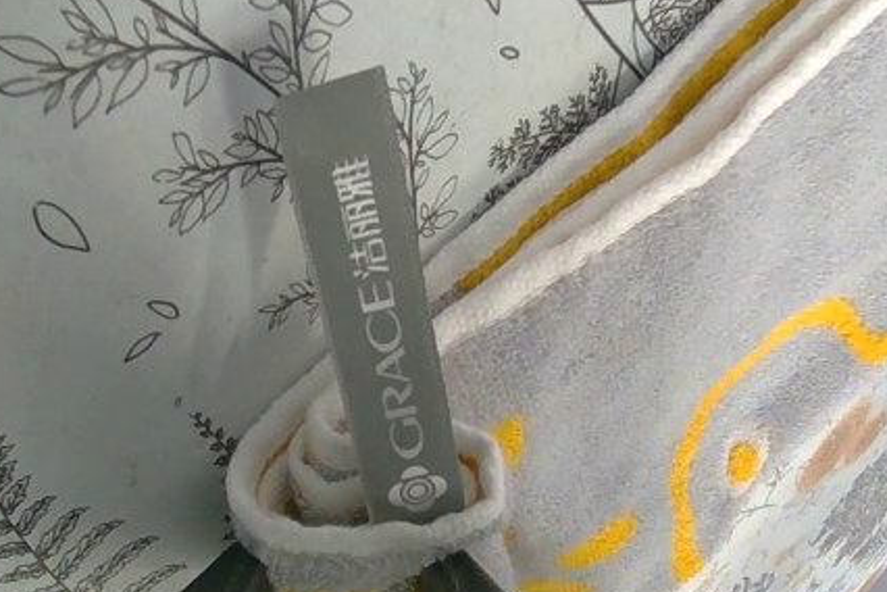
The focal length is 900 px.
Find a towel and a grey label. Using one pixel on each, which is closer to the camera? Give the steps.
Towel: pixel (738, 249), depth ≈ 16.2 cm
Grey label: pixel (338, 124), depth ≈ 10.2 cm
Depths: 10.2 < 16.2
Answer: grey label
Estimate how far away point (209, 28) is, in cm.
9.3
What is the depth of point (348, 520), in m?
0.127
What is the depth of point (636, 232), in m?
0.140
